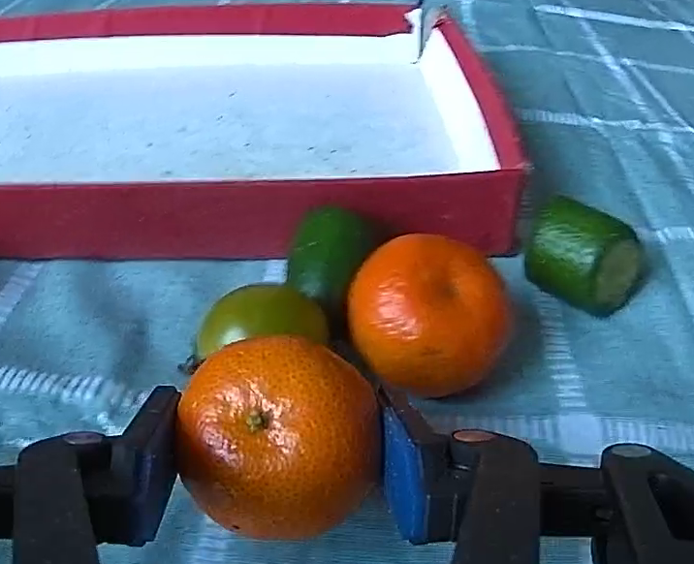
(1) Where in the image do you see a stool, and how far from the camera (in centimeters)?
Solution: No stool in view, so I can't say.
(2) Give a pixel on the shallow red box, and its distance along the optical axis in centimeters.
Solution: (130, 220), 22.7 centimeters
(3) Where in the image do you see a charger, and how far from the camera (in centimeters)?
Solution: I can't answer that: there isn't a charger in the photo.
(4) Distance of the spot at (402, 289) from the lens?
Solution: The depth is 18.3 centimeters.
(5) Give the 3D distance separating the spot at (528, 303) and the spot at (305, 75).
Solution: 19.5 centimeters or so.
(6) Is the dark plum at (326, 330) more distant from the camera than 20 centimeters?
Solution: This image doesn't seem to have a dark plum in it.
